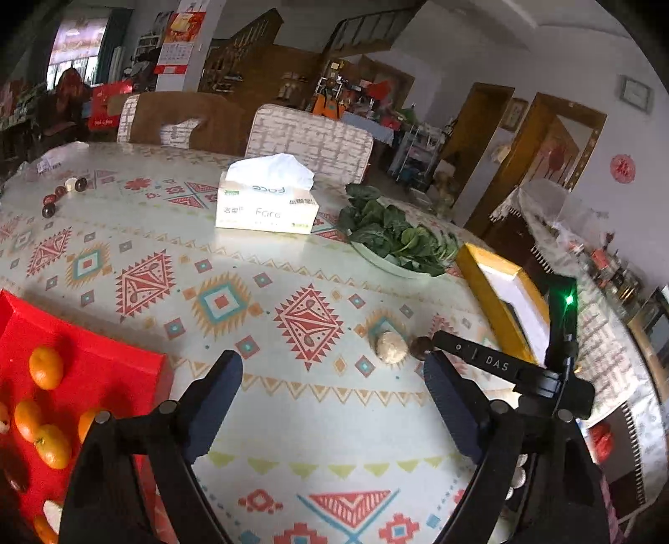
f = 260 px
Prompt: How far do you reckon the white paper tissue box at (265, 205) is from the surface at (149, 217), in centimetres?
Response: 17.5 centimeters

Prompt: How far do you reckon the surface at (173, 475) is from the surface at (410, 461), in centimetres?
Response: 20.6 centimeters

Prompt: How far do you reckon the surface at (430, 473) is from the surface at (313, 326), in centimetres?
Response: 18.9 centimeters

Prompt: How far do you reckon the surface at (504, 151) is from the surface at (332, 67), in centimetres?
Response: 203.4 centimeters

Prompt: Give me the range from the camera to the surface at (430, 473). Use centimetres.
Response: 17.3 centimeters

